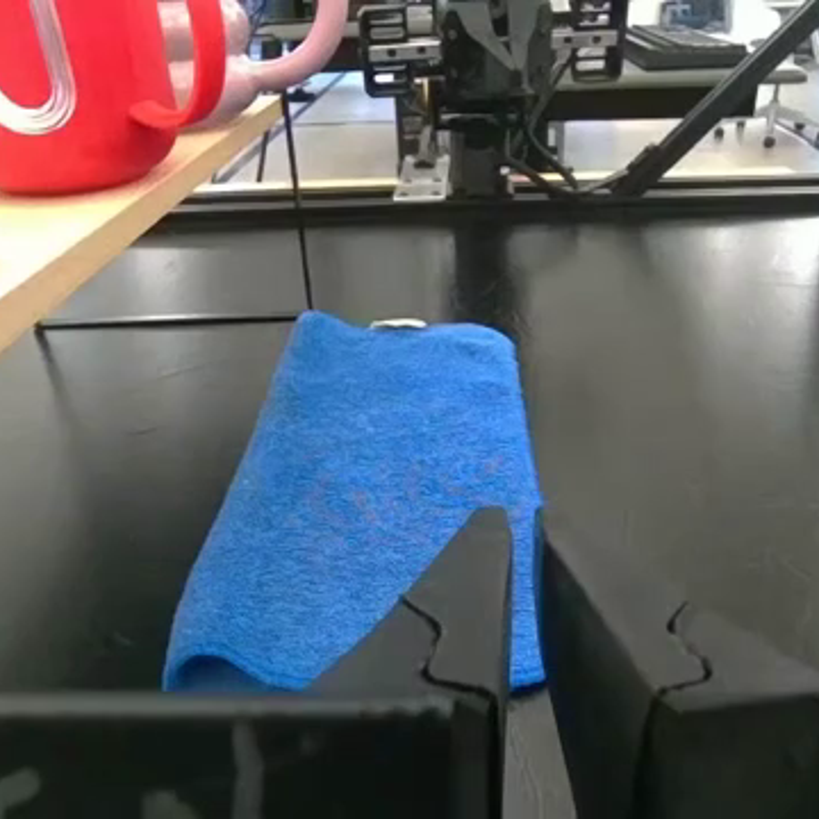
What is the up/down distance the TCP must travel in the tool frame to align with the handle near 167,117 (mm)? Reply in plain English.
You need 66 millimeters up.

how far from the red mug near 10,44 are the gripper tips right now
(in mm) Reply in plain English.
About 165 millimeters straight-line.

Along the tool's pointing axis, how far past the tip is the handle near 167,117 (mm)? Reply in plain English.
174 millimeters in the pointing direction.

In which lateral direction, left or right, does the handle near 167,117 sit relative to the gripper? Reply in plain English.
Left, I think.

